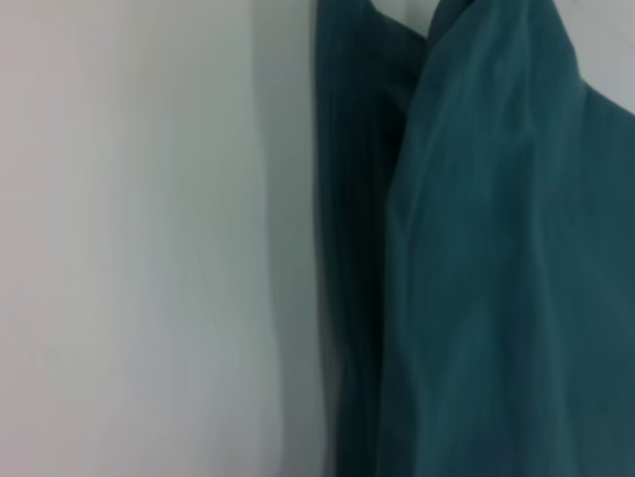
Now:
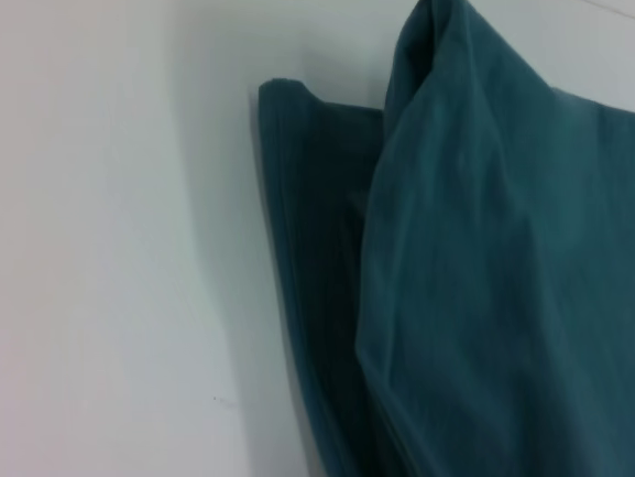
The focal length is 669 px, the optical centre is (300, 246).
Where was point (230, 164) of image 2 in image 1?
[290, 34]
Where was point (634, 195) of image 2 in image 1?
[603, 169]
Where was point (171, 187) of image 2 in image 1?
[240, 36]
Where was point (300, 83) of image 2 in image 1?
out of view
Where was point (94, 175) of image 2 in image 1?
[178, 3]
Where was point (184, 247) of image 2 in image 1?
[245, 90]
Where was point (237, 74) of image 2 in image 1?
out of view
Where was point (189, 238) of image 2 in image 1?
[250, 84]
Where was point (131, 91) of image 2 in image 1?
out of view
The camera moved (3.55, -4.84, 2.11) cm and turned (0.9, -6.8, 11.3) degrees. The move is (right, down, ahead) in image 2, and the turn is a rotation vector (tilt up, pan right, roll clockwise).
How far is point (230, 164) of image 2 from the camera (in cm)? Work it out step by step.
Match in image 1: (290, 34)
Lens distortion: small
With the camera's turn undone = (290, 34) rotated by (-0.9, 6.8, -11.3) degrees = (329, 43)
Disparity in y = 43 - 164 = -121 px
Pixels from centre = 43 - 246 = -203 px
Depth = (focal length * move down - pixels from centre * move ahead) / disparity = (669 * (-4.84) - (-203) * 2.11) / (-121) = (-3237.96 - (-428.33)) / (-121) = -2809.63 / (-121) = 23.2 cm
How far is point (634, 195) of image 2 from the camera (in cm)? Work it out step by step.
Match in image 1: (603, 169)
Lens distortion: small
With the camera's turn undone = (603, 169) rotated by (-0.9, 6.8, -11.3) degrees = (681, 106)
Disparity in y = 106 - 195 = -89 px
Pixels from centre = 106 - 246 = -140 px
Depth = (focal length * move down - pixels from centre * move ahead) / disparity = (669 * (-4.84) - (-140) * 2.11) / (-89) = (-3237.96 - (-295.4)) / (-89) = -2942.56 / (-89) = 33.1 cm
